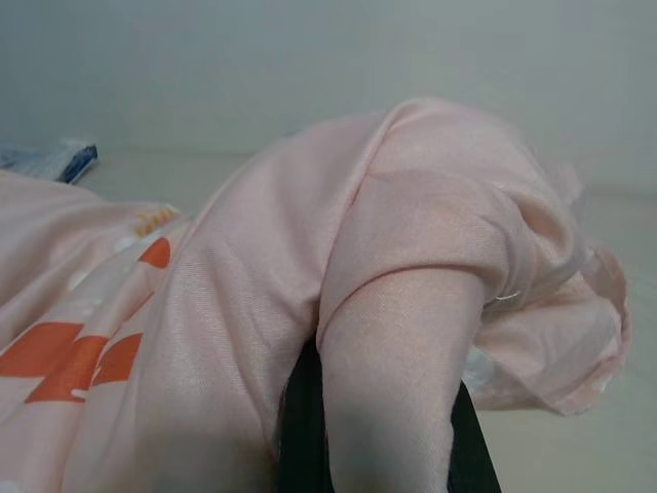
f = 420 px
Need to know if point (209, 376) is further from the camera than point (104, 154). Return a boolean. false
